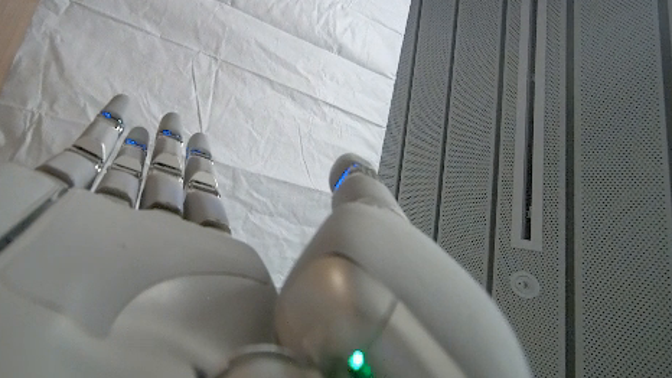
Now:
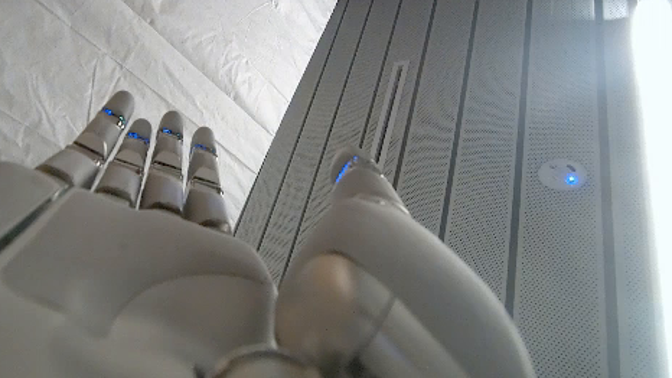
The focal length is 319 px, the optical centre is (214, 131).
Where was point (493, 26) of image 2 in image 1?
out of view
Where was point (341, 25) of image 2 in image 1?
out of view
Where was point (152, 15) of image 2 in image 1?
out of view
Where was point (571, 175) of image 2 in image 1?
out of view
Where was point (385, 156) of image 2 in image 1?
[544, 60]
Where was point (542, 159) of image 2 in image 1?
out of view
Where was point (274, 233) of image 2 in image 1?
[411, 187]
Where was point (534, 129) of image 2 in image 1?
out of view
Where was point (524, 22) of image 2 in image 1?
out of view
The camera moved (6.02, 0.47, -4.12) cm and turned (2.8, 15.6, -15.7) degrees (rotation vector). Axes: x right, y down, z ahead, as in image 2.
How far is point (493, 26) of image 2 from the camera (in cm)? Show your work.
Same point in image 1: out of view, so can't triangulate
Depth ≈ 154.0 cm
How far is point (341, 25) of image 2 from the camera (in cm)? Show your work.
Same point in image 1: out of view, so can't triangulate
Depth ≈ 221.7 cm
